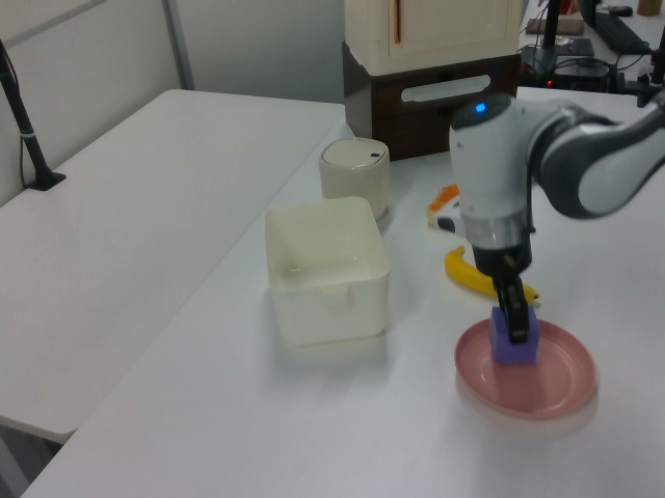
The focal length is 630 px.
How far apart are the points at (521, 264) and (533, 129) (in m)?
0.179
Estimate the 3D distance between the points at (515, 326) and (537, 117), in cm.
28.5
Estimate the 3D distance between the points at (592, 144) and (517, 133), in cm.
9.4
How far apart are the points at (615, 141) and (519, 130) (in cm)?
11.1
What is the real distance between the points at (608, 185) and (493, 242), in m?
0.169
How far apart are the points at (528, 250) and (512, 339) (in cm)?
14.8
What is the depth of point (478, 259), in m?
0.839
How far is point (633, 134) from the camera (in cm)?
65.2
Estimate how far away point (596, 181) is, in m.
0.654
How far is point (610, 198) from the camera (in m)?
0.665
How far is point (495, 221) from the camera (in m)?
0.771
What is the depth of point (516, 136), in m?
0.726
